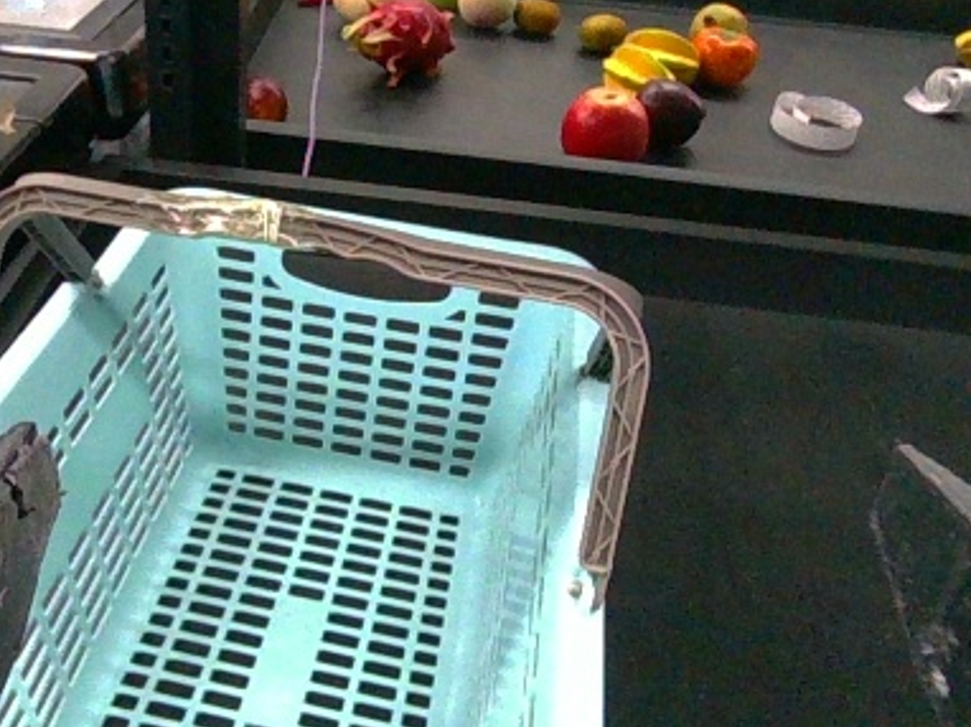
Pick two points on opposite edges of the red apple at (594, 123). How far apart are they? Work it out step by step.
Actual size ≈ 9.1 cm
Endpoints: (563, 123), (646, 123)
Size in the image = 646 − 563 = 83 px
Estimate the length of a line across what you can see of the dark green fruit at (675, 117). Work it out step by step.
Actual size ≈ 7.3 cm
Endpoints: (666, 80), (682, 142)
Size in the image = √((682 − 666)² + (142 − 80)²) = 64 px
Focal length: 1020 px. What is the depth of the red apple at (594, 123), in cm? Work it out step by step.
Depth = focal length × actual size ÷ size in the image = 1020 × 9.1 ÷ 83 = 111.8 cm
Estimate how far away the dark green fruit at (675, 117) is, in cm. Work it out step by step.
Depth = focal length × actual size ÷ size in the image = 1020 × 7.3 ÷ 64 = 116.3 cm
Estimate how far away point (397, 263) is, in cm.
39.2
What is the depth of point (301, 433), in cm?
70.2
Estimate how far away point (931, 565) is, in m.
0.090
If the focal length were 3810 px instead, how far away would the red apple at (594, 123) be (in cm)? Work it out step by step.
Depth = focal length × actual size ÷ size in the image = 3810 × 9.1 ÷ 83 = 417.7 cm
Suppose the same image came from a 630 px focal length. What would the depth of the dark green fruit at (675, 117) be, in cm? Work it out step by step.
Depth = focal length × actual size ÷ size in the image = 630 × 7.3 ÷ 64 = 71.9 cm
